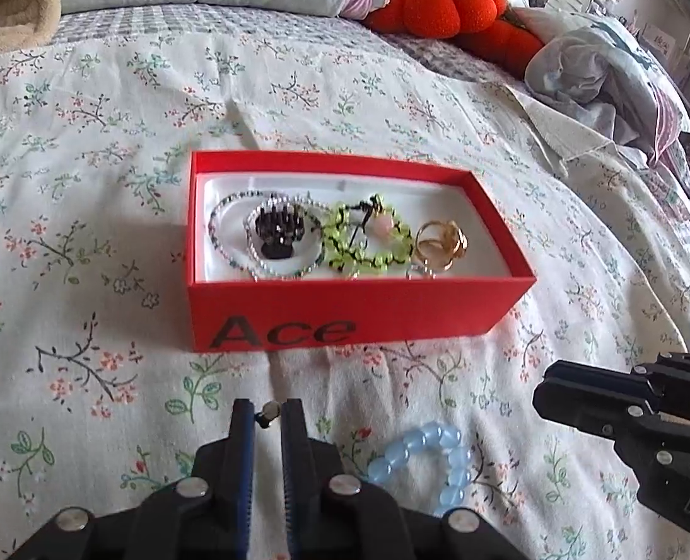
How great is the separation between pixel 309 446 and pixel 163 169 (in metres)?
0.238

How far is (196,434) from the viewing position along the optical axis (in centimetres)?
15.2

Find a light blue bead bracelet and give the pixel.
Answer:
(433,459)

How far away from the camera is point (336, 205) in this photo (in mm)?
211

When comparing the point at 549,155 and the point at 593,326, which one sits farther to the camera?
the point at 549,155

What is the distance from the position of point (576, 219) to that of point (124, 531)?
19.10 inches

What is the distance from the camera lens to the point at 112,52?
30.9 centimetres

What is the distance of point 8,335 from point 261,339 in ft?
0.443

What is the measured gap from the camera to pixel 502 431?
20.0 centimetres

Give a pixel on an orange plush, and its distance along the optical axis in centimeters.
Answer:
(445, 5), 64.6 centimeters

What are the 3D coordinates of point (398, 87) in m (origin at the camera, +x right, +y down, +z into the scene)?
(0.078, -0.242, 0.449)

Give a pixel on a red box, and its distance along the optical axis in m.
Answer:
(345,321), 0.184 m

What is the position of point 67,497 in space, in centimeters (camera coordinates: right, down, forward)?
(-11.3, 9.1, 11.3)

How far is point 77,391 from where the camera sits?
0.140 meters

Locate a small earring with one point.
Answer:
[266, 415]

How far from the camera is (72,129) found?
0.280 meters

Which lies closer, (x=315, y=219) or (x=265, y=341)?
(x=265, y=341)

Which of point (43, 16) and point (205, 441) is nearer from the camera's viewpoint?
point (205, 441)

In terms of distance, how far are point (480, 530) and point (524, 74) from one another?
0.925 m

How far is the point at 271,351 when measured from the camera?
193 millimetres

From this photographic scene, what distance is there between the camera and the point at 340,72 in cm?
41.7
